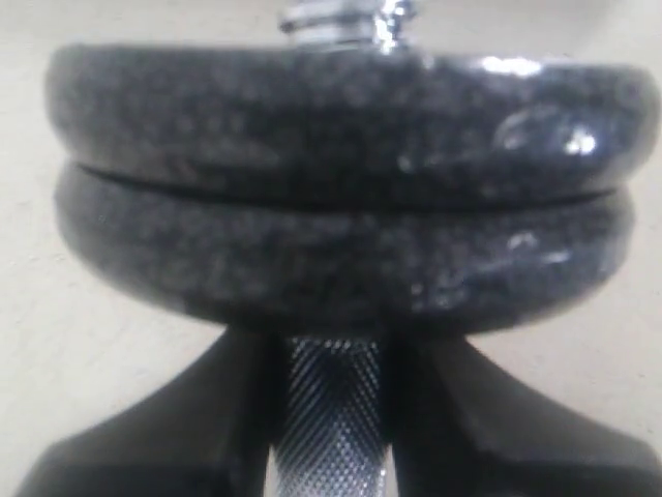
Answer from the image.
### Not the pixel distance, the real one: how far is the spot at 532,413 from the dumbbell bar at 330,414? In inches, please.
~1.5in

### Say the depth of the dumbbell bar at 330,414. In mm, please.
~95mm

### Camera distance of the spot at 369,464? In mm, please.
~100mm

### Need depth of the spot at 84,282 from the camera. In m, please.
~0.189m

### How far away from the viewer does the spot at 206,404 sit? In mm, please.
~73mm

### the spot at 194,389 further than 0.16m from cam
No

